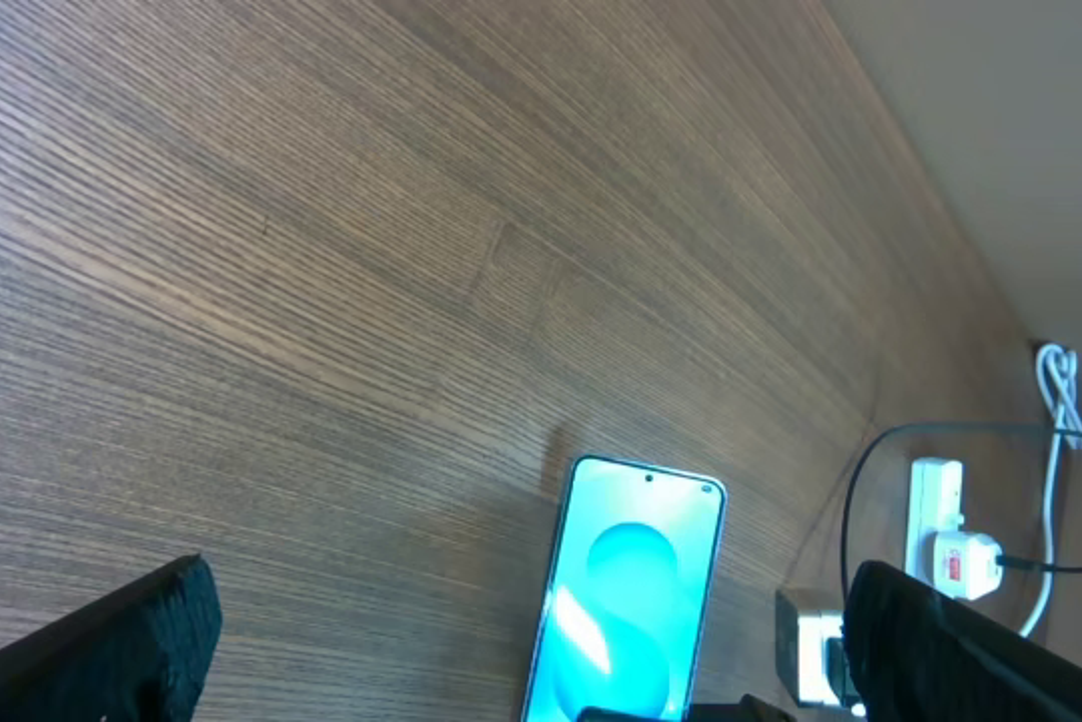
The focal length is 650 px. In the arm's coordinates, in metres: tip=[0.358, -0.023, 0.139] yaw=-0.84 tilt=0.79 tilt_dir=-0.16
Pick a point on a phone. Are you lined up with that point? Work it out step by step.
Phone: pixel (642, 512)
Going straight down, the gripper lands at: (250, 463)
Gap right in the picture ≈ 0.152 m
Gap up in the picture ≈ -0.029 m
Picture right, in the arm's axes = (cos(yaw), sin(yaw)) = (cos(-0.84), sin(-0.84)) = (0.667, -0.745)
Picture up, in the arm's axes = (-sin(yaw), cos(yaw)) = (0.745, 0.667)
Move = gap right × picture right + gap up × picture up = 0.152 × (0.667, -0.745) + (-0.029) × (0.745, 0.667) = (0.080, -0.133) m
New position = tip + move = (0.358, -0.023) + (0.080, -0.133) = (0.438, -0.156) m
Length of the move = √(0.080² + (-0.133)²) = 0.155 m
Lined up (within 0.02 m)? 0.155 ≥ 0.02, so no
